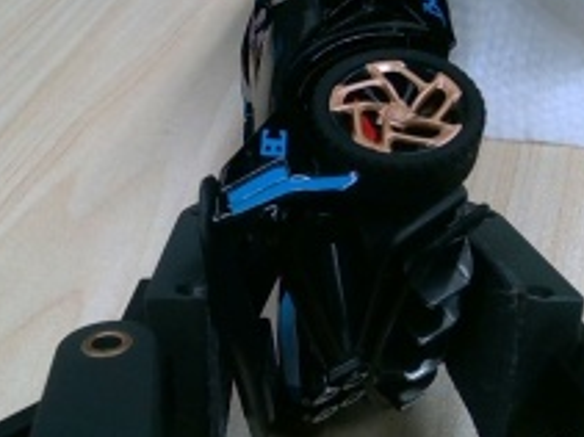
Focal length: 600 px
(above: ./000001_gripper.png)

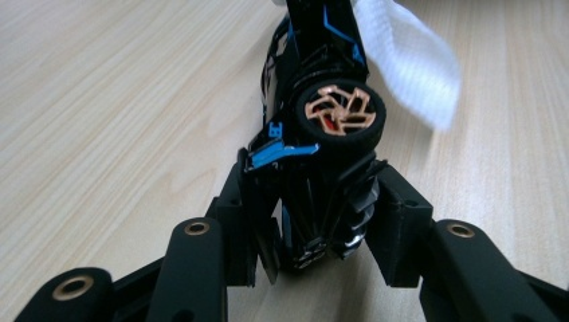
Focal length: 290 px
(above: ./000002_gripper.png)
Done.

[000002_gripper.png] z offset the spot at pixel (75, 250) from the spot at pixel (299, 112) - 54 mm
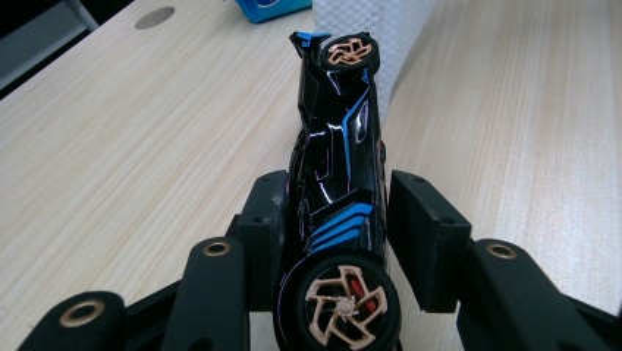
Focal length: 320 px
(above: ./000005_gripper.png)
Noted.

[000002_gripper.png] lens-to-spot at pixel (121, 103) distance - 186 mm
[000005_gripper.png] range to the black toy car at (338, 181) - 83 mm
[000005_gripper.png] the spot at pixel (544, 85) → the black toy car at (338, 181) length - 157 mm
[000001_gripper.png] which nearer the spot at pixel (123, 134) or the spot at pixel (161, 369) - The spot at pixel (161, 369)
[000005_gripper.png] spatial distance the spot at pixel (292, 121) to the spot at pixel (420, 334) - 135 mm
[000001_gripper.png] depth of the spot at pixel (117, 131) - 172 mm
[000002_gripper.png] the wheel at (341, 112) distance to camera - 76 mm
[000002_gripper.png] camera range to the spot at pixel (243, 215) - 74 mm
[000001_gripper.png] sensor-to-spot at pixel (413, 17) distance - 91 mm
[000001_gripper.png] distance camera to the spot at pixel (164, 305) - 72 mm
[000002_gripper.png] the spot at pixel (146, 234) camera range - 130 mm
